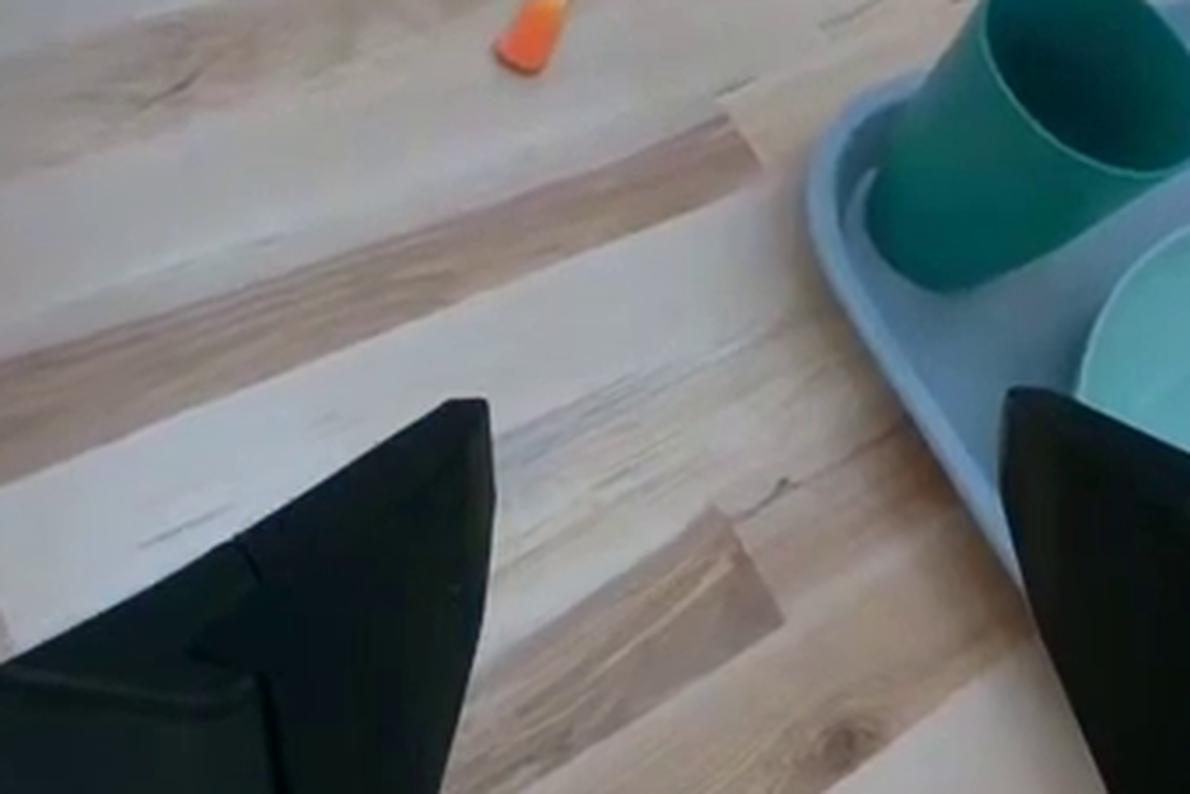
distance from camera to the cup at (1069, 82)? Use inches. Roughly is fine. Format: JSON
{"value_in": 15}
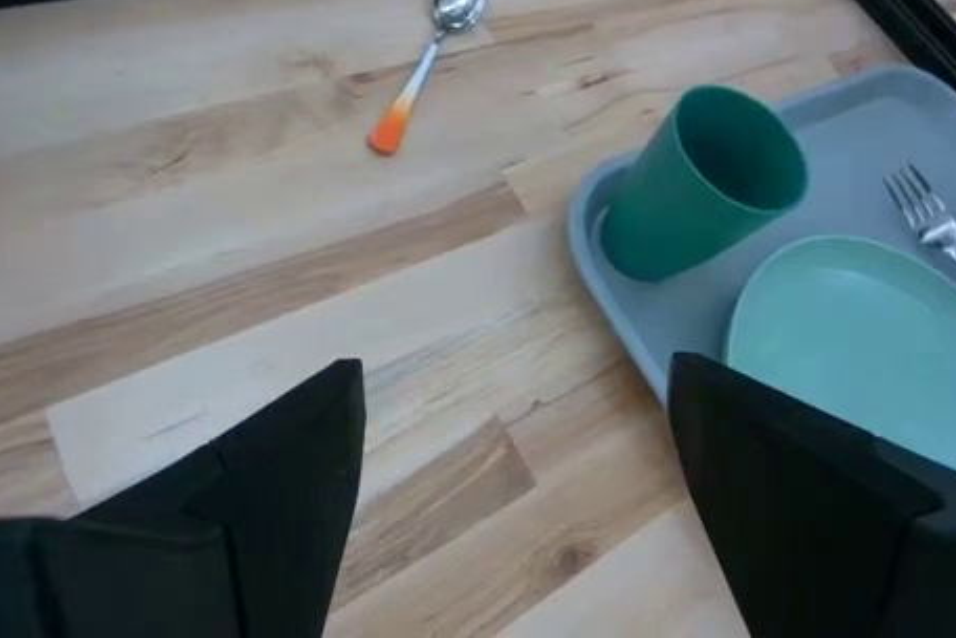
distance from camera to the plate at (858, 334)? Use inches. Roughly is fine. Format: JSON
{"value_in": 17}
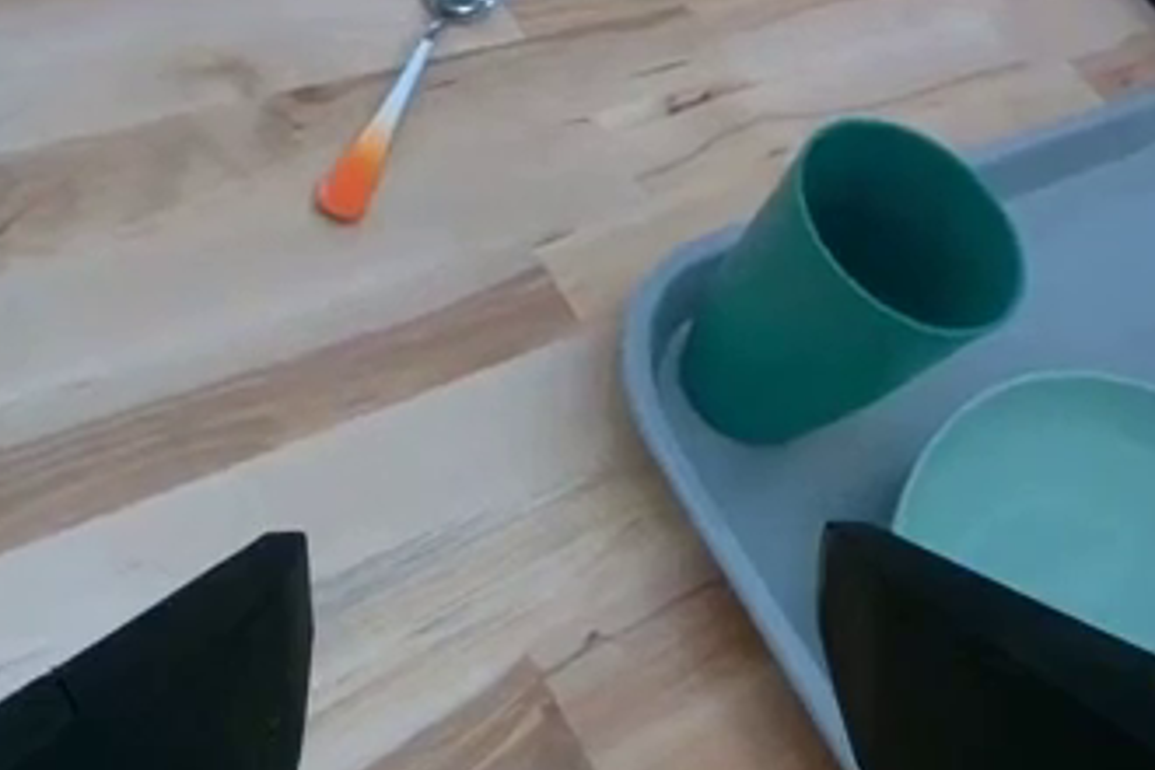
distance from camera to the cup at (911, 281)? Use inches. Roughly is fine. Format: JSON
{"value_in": 15}
